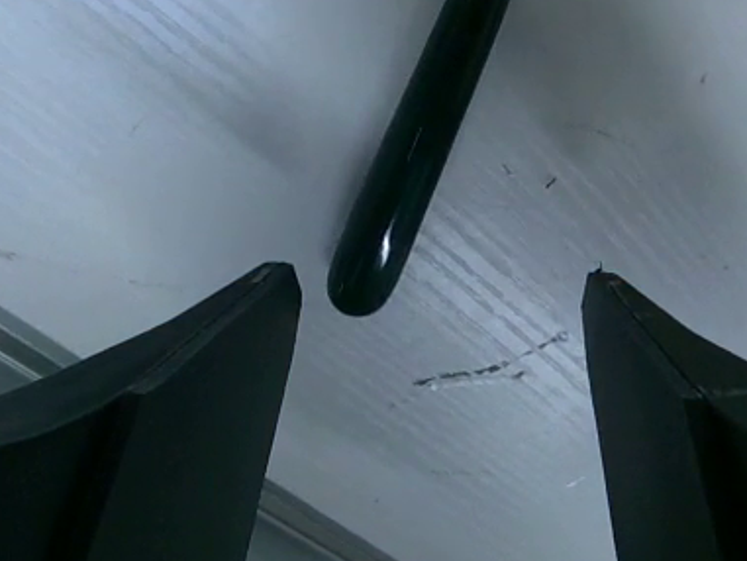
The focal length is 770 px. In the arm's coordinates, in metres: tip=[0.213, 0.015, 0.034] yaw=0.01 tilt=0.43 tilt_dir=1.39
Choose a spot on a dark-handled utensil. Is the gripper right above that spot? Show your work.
Dark-handled utensil: pixel (389, 210)
Spot straight below the gripper: (428, 221)
Gap right in the picture ≈ -0.009 m
Gap up in the picture ≈ 0.008 m
Picture right, in the arm's axes = (cos(yaw), sin(yaw)) = (cos(0.01), sin(0.01)) = (1.000, 0.010)
Picture up, in the arm's axes = (-sin(yaw), cos(yaw)) = (-0.010, 1.000)
Move = gap right * picture right + gap up * picture up = -0.009 * (1.000, 0.010) + 0.008 * (-0.010, 1.000) = (-0.009, 0.008) m
Target = tip + move = (0.213, 0.015) + (-0.009, 0.008) = (0.204, 0.023) m
Length of the move = sqrt((-0.009)^2 + 0.008^2) = 0.012 m
Lined up (within 0.02 m)? 0.012 < 0.02, so yes
